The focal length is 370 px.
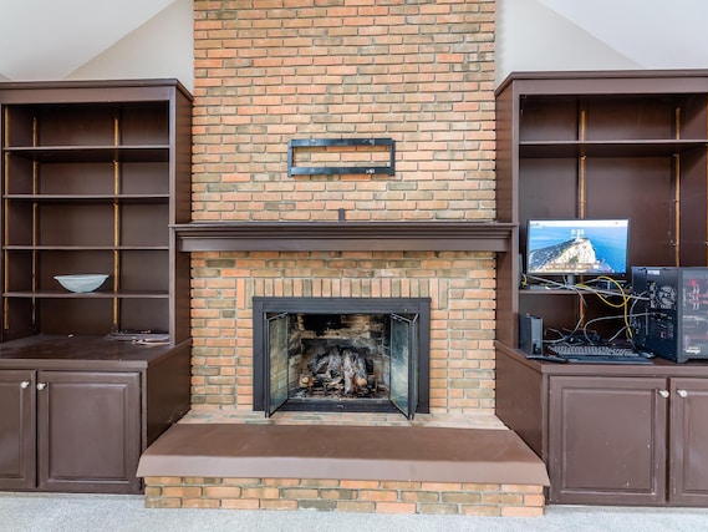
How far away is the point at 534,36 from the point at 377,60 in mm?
1084

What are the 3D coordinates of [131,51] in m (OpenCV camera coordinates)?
(-1.57, -1.51, 2.54)

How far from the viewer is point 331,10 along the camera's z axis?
2.46 meters

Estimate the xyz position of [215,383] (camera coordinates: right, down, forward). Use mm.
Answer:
(-939, 793, 2466)

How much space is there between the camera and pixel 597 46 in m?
2.60

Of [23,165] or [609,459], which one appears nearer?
[609,459]

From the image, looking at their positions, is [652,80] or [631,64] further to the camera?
[631,64]

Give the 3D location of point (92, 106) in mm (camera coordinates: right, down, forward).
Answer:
(-1767, -1075, 2419)

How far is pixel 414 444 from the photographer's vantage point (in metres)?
2.03

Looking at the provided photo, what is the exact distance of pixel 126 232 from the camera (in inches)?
100

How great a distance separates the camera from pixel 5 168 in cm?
226

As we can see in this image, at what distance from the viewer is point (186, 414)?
2.37m

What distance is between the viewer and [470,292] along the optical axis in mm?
2488

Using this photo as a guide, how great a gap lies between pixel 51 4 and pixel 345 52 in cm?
180

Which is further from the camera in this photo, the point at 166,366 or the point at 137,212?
the point at 137,212

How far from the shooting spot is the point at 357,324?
8.62 ft

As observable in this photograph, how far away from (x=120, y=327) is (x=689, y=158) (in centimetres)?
396

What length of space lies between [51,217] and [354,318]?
226cm

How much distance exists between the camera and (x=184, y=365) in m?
2.36

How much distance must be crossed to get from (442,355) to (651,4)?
2.48 meters

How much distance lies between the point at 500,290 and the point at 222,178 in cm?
198
